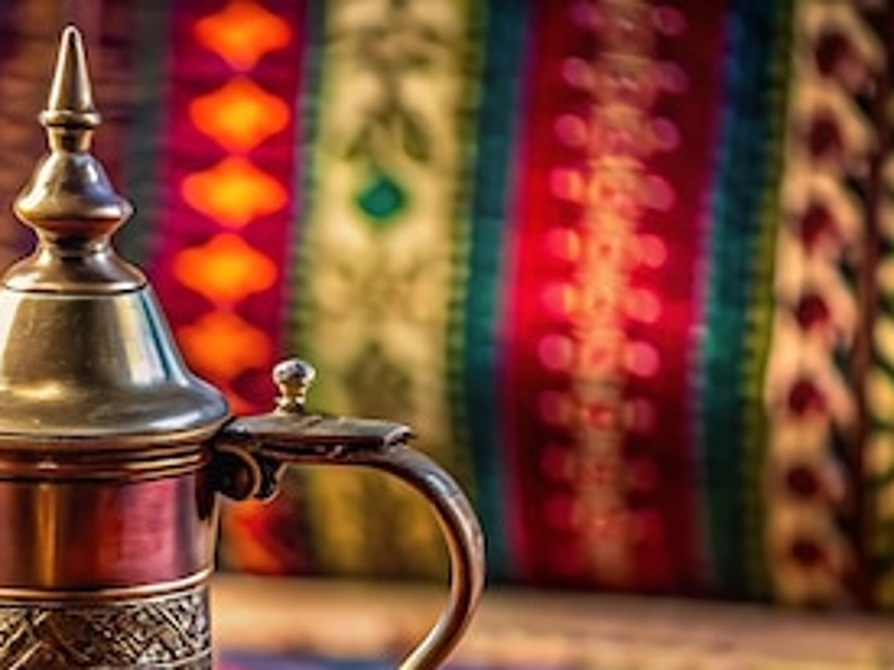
distance from the teapot handle @ (427, 658) to the teapot lid @ (66, 317) is roughly eleven centimetres
